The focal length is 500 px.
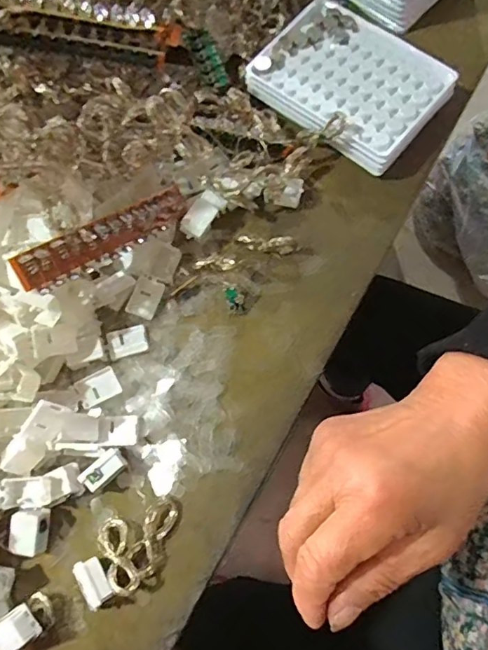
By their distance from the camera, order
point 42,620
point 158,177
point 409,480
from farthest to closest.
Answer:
point 158,177 → point 42,620 → point 409,480

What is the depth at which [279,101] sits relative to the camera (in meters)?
0.385

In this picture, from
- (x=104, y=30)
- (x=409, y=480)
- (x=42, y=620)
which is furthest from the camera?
(x=104, y=30)

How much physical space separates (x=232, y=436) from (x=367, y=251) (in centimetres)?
16.4

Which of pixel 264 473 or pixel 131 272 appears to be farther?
pixel 131 272

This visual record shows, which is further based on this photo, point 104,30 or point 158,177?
point 158,177

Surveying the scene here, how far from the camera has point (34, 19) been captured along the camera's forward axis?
31.3 centimetres

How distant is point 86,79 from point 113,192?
0.247ft

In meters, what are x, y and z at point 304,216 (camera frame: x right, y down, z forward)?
(0.045, -0.080, 0.371)

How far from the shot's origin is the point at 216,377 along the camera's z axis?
0.334 meters

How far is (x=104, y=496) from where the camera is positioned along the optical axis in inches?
12.39

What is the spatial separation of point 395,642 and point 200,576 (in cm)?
22.9

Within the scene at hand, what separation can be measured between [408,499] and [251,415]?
0.461ft

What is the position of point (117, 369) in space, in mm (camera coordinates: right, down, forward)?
(-86, 31, 340)

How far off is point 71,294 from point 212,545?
0.607 ft

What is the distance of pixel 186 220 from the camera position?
0.352 metres

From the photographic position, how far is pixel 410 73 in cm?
37.7

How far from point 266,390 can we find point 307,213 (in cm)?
13.6

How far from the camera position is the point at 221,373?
0.335 m

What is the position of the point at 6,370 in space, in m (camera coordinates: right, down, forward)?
(-0.148, 0.029, 0.313)

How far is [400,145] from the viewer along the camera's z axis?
0.364 meters

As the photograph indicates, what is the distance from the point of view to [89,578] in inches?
11.18

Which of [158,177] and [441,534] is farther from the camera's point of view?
[158,177]
